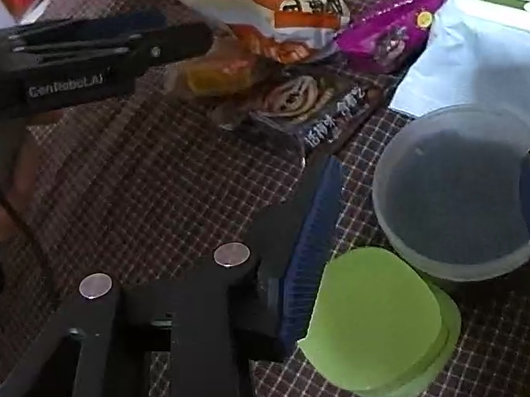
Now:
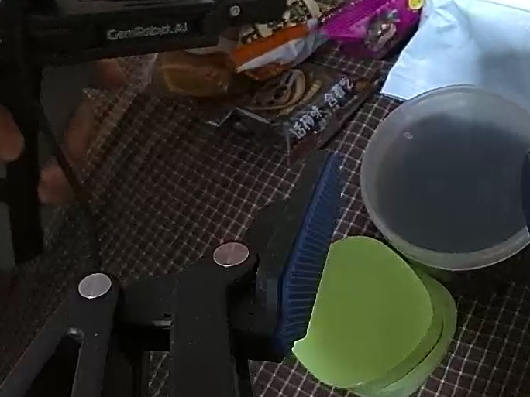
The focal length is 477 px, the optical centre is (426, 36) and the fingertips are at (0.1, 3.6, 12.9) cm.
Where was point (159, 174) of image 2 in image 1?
[167, 178]
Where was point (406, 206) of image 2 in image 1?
[416, 218]
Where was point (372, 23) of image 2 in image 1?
[381, 39]
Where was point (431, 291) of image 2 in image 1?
[440, 300]
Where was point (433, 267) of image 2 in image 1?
[440, 277]
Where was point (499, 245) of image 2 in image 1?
[503, 258]
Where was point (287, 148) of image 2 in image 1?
[300, 155]
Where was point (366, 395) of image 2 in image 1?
out of view
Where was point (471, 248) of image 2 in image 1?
[476, 260]
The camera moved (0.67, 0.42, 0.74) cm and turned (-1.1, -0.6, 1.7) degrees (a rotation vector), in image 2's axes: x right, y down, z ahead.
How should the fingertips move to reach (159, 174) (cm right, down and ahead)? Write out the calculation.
Same point in image 1: (167, 178)
Lens distortion: too large to triangulate
Estimated depth ≈ 23.1 cm
Right of the camera ≈ -15.1 cm
Down from the camera ≈ 7.8 cm
From the fingertips = (right, down, depth) − fingertips = (-15.1, 7.8, 23.1) − (0.1, 3.6, 12.9) = (-15.2, 4.2, 10.2) cm
Between the fingers? no
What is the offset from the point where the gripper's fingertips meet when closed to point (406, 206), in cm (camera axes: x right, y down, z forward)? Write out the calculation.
Same point in image 1: (416, 218)
Lens distortion: small
Without the rotation = (416, 218) rotated by (1.1, 0.6, -1.7) degrees = (426, 208)
Disparity in x = 426 − 406 = 20 px
Pixels from centre = 426 − 426 = 0 px
Depth = (focal length × move right − pixels from centre × move ahead) / disparity = (477 × 0.67 − 0 × 0.74) / 20 = (319.59 − 0) / 20 = 319.59 / 20 = 16.0 cm
Right of the camera ≈ -0.7 cm
Down from the camera ≈ 6.0 cm
From the fingertips = (right, down, depth) − fingertips = (-0.7, 6.0, 16.0) − (0.1, 3.6, 12.9) = (-0.8, 2.4, 3.1) cm
Between the fingers? no
